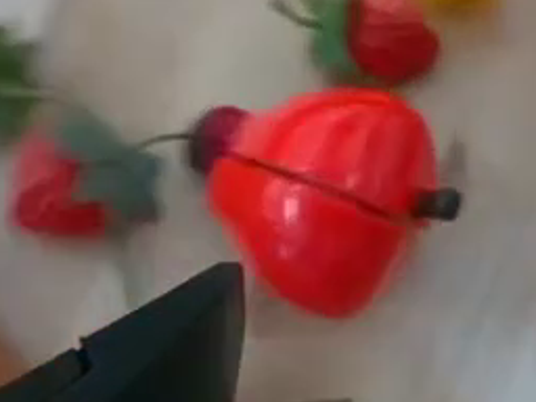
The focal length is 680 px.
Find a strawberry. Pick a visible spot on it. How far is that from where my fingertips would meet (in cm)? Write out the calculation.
Where the fingertips would meet: at (424, 292), depth ≈ 11.0 cm
Strawberry: at (84, 176), depth ≈ 18.3 cm
Ahead = object depth - fingertip depth = 18.3 - 11.0 = 7.3 cm
Right of the fingertips ≈ -8.5 cm
Down from the fingertips ≈ -1.8 cm
Total distance = sqrt(ahead^2 + right^2 + down^2) = sqrt(7.3^2 + (-8.5)^2 + (-1.8)^2) = 11.3 cm
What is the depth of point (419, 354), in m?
0.19
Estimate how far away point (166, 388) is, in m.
0.07
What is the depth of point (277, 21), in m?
0.23
